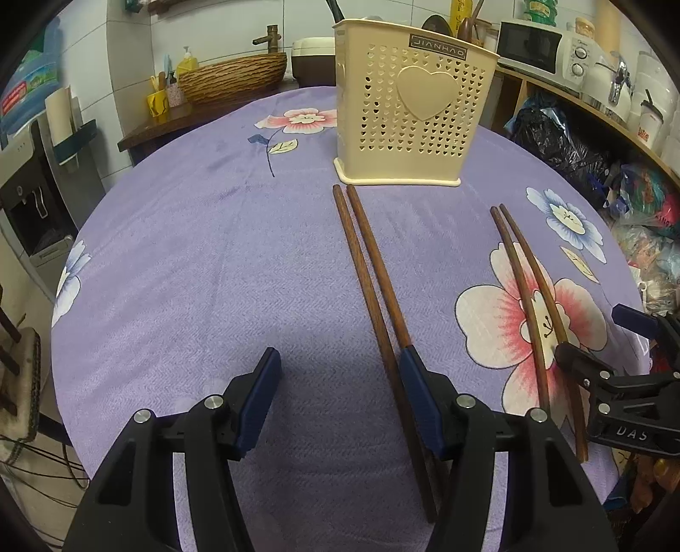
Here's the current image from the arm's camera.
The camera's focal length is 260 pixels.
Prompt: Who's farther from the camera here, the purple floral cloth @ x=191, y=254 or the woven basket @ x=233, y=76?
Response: The woven basket.

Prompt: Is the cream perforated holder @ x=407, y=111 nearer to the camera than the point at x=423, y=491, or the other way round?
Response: The point at x=423, y=491.

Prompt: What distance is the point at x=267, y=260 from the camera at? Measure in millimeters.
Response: ~165 millimeters.

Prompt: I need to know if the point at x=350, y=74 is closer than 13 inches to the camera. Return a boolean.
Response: True

